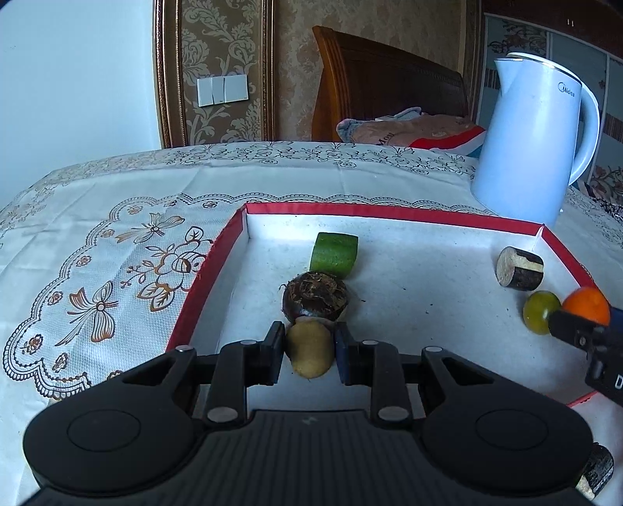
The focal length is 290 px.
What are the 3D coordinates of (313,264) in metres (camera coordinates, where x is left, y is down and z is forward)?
(-0.004, 0.004, 0.204)

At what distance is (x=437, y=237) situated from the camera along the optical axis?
0.254 meters

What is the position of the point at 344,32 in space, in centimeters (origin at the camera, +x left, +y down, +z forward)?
(-16.7, -102.3, 102.2)

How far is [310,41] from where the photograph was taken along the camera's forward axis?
93.7 cm

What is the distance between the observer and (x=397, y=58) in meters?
1.230

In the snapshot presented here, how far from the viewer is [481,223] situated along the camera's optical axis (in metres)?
0.247

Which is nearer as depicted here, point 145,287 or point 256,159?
point 145,287

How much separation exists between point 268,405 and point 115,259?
7.93 inches

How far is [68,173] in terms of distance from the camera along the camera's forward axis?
1.546ft

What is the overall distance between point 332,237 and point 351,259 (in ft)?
0.073

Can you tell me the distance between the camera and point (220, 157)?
46.4 cm

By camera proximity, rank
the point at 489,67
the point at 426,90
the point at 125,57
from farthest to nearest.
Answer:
the point at 489,67
the point at 426,90
the point at 125,57

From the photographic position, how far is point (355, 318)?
0.621 feet

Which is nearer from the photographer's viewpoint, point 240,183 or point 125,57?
point 240,183

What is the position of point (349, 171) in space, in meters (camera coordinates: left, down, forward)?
(-0.060, -0.128, 0.411)

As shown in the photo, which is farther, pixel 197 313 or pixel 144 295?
pixel 144 295

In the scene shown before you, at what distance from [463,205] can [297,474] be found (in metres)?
0.386

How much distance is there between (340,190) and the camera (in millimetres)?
356

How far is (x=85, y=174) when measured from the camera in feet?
1.447

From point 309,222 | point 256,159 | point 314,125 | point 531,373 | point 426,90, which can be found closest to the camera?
point 531,373

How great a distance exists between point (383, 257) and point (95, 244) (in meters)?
0.292

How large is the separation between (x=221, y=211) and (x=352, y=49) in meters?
1.132

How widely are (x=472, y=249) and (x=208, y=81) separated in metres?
0.844
